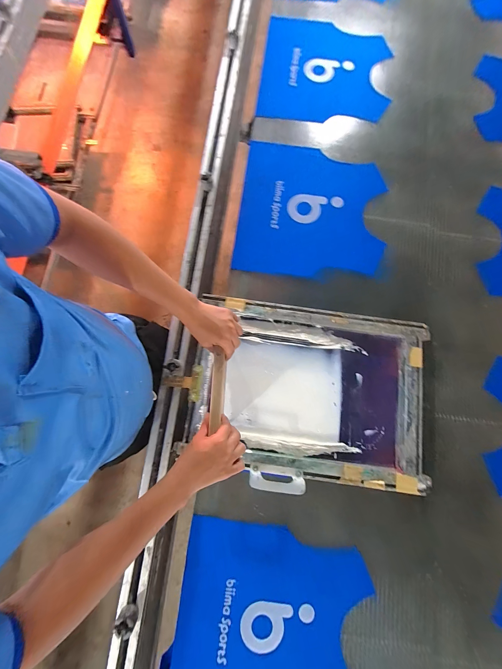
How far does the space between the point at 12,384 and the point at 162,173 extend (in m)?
1.951

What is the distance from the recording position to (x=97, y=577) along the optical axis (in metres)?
0.326

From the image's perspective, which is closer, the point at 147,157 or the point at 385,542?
the point at 385,542

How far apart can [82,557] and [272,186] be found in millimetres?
876

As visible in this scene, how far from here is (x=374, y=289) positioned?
675 mm

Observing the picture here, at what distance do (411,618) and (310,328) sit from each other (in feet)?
2.148

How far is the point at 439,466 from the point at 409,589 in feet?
0.881

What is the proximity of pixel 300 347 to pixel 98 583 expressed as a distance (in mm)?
538

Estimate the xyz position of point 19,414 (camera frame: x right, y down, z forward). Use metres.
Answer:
(-0.189, 0.065, 0.202)

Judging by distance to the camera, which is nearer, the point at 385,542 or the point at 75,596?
the point at 75,596

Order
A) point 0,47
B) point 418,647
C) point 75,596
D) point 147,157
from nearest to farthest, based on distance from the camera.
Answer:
1. point 75,596
2. point 418,647
3. point 0,47
4. point 147,157

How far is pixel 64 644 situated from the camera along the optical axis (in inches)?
44.72

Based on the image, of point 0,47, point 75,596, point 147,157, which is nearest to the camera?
point 75,596

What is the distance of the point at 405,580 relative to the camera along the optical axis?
539mm

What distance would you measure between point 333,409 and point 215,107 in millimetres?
924

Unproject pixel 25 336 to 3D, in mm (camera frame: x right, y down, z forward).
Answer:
(-189, 1, 207)

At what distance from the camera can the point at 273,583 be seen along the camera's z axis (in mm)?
547

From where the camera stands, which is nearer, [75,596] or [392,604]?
[75,596]

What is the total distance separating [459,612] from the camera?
550 millimetres

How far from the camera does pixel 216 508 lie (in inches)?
22.36

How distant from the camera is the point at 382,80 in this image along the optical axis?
81.0 cm

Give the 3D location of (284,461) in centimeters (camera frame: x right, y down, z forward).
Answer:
(7.7, 28.9, 56.3)

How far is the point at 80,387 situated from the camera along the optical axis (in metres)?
0.280
